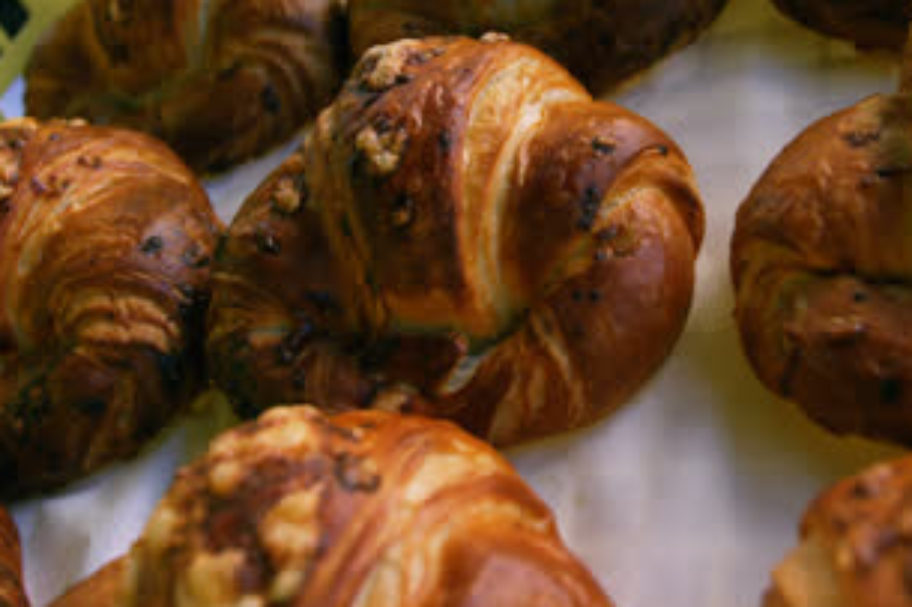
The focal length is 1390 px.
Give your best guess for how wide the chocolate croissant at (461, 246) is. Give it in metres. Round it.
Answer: roughly 0.12 metres
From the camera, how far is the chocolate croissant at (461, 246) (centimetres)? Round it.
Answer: Depth: 35 centimetres.
